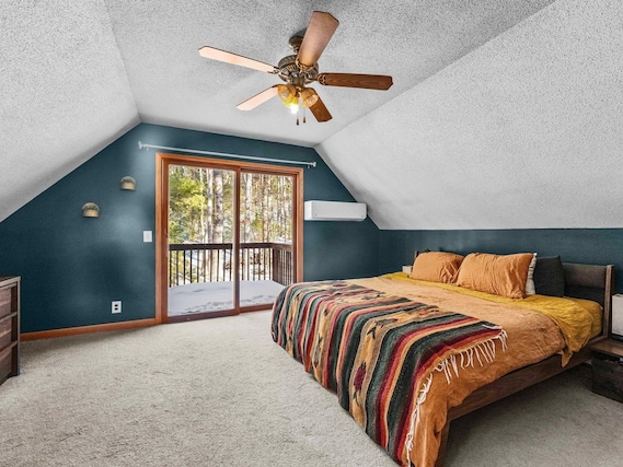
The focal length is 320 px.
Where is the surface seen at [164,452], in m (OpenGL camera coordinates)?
(-0.76, -1.14, -1.68)

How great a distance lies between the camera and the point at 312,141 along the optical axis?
4493 millimetres

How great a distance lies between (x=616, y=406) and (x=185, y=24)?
3.71 m

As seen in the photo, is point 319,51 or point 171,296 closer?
point 319,51

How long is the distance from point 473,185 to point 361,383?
8.02ft

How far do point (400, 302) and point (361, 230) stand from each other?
2840 mm

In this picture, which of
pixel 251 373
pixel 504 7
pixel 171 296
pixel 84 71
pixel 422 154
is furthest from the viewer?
pixel 171 296

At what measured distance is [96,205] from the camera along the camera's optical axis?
11.8ft

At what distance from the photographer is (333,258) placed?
16.3 feet

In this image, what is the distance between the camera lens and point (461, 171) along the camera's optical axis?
3.24m

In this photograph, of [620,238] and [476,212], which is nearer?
[620,238]

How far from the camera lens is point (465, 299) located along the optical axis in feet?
8.75

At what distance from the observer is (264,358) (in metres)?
2.87

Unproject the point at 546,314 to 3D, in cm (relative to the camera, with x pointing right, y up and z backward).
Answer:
(165, -57, -219)

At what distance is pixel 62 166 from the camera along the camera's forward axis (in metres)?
3.18

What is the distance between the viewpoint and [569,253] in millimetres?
2991

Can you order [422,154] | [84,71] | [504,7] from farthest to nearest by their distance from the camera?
[422,154]
[84,71]
[504,7]

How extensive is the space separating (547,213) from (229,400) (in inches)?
128

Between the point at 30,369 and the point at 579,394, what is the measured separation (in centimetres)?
423

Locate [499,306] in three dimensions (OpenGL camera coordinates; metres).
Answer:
(1.43, -0.55, -2.38)

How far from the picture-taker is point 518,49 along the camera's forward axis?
200cm

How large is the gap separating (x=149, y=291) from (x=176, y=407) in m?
2.10

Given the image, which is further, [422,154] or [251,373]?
[422,154]
